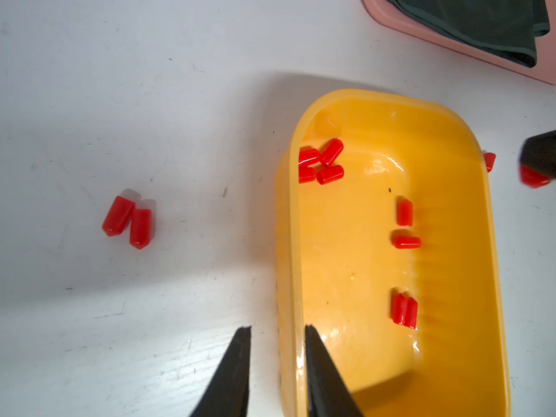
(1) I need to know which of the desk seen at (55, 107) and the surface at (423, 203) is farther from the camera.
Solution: surface at (423, 203)
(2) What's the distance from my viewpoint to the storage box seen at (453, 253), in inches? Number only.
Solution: 7.7
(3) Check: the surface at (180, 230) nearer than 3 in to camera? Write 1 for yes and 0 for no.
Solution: 0
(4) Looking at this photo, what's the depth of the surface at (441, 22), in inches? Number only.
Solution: 10.2
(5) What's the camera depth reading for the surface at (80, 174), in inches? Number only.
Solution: 5.9
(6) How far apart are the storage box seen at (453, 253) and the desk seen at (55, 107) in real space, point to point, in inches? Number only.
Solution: 12.2
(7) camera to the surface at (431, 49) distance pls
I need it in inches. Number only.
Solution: 10.2
